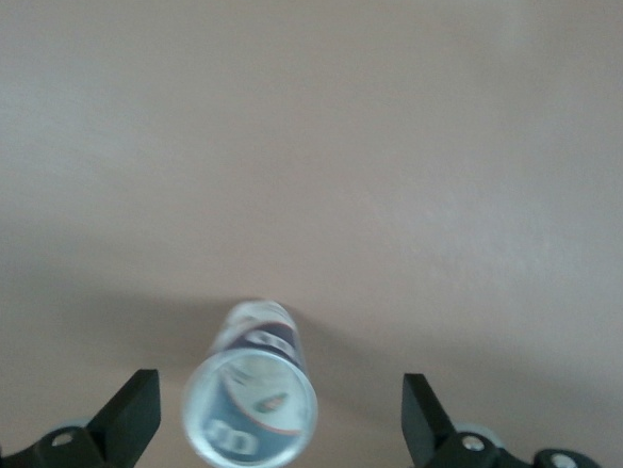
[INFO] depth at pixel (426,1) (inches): 18.3
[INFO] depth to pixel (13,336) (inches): 16.9
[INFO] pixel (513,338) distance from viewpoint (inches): 18.8
